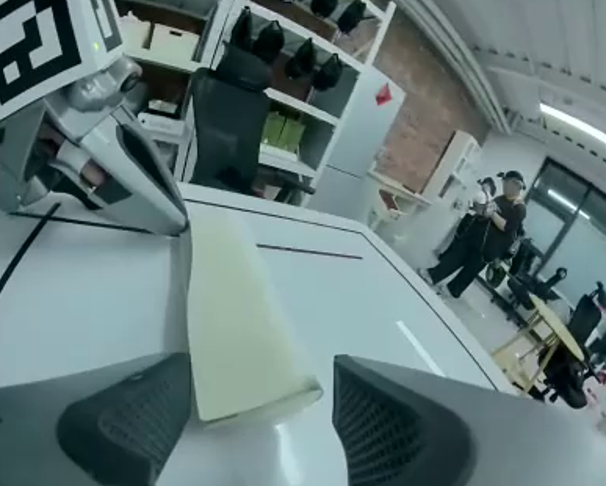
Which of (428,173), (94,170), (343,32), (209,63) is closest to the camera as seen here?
(94,170)

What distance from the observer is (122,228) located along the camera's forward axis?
166 mm

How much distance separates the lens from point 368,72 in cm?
152.4

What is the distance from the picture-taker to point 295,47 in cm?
141.7

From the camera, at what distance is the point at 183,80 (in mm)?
1360

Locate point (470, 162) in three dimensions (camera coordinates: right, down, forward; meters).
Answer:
(2.719, -1.260, 3.380)

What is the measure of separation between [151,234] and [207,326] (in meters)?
0.117

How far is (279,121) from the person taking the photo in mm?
1675

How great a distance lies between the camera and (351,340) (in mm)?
187

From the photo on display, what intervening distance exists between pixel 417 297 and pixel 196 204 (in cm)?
30.4

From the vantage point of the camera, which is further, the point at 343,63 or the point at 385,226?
the point at 385,226

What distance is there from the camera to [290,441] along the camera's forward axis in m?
0.102

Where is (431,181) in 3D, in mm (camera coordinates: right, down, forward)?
(2069, -969, 3574)

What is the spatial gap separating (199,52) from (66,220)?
56.26 inches

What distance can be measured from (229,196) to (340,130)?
1.599 metres

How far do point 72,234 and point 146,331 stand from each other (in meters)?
0.108

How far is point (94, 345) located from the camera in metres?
0.089

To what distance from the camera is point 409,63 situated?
2.290 metres

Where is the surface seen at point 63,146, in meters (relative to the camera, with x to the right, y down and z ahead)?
(-0.137, -0.057, 0.089)

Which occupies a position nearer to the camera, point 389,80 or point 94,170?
point 94,170

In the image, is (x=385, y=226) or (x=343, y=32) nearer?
(x=343, y=32)

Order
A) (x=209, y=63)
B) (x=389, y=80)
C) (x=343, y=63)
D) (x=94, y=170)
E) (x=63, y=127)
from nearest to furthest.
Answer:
(x=63, y=127) → (x=94, y=170) → (x=209, y=63) → (x=343, y=63) → (x=389, y=80)

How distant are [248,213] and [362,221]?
2.436m
